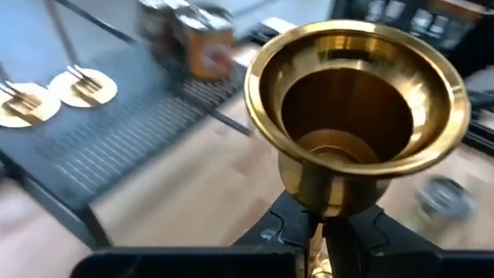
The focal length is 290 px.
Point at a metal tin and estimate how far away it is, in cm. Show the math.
Pixel: (207, 28)
Edge pixels: (201, 4), (217, 78)
Size in pixels = √((217 − 201)² + (78 − 4)²) = 76 px
True size ≈ 10.9 cm
Depth = focal length × true size ÷ size in pixels = 290 × 10.9 ÷ 76 = 41.6 cm
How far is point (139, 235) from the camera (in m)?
0.411
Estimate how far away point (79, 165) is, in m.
0.317
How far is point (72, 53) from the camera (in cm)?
204.7
